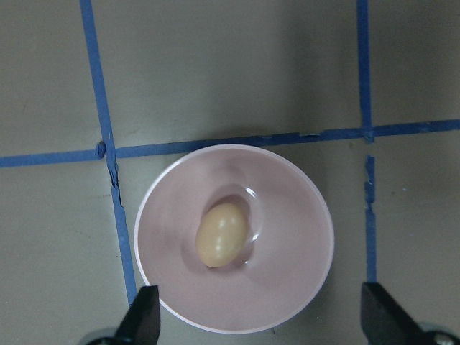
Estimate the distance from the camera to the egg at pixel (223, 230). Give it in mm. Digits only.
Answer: 264
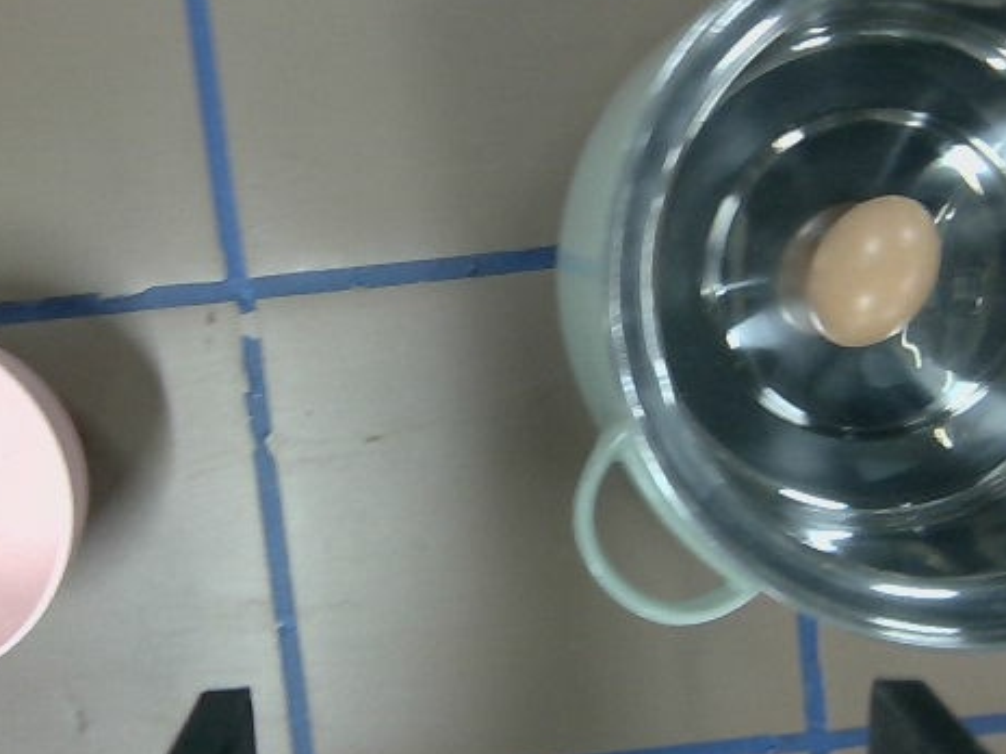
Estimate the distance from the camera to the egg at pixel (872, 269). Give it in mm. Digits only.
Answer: 379
